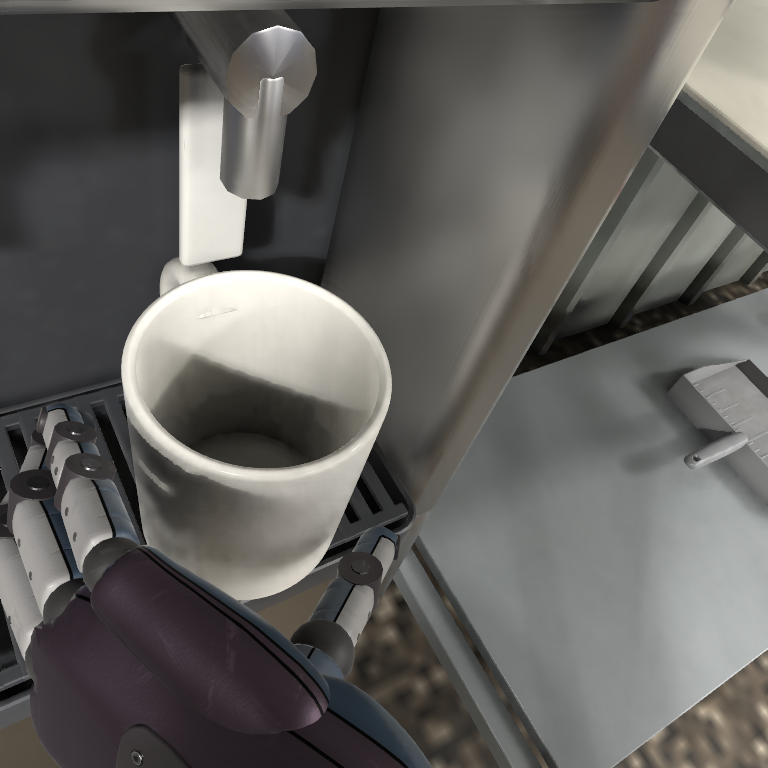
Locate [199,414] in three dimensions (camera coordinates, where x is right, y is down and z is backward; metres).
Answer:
(-0.073, 0.012, -0.273)

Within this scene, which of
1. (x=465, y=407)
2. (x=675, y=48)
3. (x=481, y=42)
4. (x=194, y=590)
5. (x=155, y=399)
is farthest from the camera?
(x=465, y=407)

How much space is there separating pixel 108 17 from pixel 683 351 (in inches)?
44.30

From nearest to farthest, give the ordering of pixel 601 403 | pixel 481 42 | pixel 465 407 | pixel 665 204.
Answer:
pixel 481 42 → pixel 465 407 → pixel 601 403 → pixel 665 204

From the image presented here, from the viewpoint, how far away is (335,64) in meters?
0.243

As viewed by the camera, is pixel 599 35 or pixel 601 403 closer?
pixel 599 35

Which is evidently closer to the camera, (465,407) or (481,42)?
(481,42)

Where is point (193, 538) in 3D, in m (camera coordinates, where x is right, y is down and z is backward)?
(-0.060, 0.048, -0.217)

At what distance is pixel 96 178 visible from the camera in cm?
23.1

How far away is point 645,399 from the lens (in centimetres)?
106.7

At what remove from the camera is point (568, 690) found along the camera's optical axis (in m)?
0.758

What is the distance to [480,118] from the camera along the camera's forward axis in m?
0.208

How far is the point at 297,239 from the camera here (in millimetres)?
302

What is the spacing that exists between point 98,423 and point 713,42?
0.380 metres

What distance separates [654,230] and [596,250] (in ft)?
0.543

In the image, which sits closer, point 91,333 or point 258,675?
point 258,675

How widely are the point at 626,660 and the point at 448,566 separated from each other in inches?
8.95

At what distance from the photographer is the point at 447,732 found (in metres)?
0.894

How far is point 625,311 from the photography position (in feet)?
4.704

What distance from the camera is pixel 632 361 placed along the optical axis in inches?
43.86

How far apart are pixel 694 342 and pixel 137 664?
119.9 centimetres

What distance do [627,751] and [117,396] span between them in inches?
27.01

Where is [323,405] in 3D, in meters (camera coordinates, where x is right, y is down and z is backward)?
(-0.023, 0.008, -0.265)
